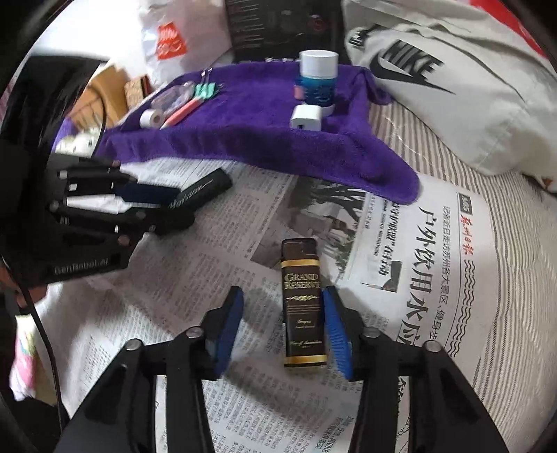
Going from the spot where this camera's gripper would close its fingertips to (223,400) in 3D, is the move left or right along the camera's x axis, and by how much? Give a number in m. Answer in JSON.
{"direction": "left", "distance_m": 0.034}

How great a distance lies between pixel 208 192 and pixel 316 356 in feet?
0.46

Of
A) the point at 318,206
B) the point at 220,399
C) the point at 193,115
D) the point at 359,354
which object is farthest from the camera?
the point at 193,115

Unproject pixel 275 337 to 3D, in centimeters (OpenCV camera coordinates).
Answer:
(-0.4, 5.6, 11.2)

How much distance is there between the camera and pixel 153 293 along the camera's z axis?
0.13m

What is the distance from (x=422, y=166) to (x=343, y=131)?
0.316ft

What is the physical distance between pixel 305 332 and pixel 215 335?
49 mm

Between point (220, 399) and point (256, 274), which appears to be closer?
point (220, 399)

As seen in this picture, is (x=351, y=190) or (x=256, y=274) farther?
(x=351, y=190)

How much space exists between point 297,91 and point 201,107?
14.1 cm

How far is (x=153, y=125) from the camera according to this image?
0.23 metres

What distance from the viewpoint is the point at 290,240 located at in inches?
5.18

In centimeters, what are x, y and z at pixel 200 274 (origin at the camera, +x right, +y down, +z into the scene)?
(-5.6, 2.5, 13.6)

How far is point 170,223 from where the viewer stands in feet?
0.45

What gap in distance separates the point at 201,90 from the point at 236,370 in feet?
1.20

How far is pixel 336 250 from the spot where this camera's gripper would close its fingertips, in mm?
44

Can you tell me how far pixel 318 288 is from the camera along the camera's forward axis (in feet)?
0.38

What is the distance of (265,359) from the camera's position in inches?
4.09

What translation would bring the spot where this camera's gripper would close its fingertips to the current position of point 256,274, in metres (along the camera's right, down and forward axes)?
(-0.018, -0.013, 0.005)

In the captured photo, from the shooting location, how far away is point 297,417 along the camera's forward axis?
8.4 cm

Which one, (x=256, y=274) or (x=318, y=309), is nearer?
(x=318, y=309)

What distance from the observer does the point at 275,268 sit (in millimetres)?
135

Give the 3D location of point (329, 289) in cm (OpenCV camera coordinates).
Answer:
(2.5, 2.8, 10.9)

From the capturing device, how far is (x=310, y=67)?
157mm

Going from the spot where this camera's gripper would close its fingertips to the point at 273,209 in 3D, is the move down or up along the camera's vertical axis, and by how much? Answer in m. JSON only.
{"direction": "up", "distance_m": 0.057}

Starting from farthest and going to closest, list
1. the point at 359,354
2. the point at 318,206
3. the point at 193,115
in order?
the point at 193,115 > the point at 318,206 > the point at 359,354

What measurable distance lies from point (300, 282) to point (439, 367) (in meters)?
0.08
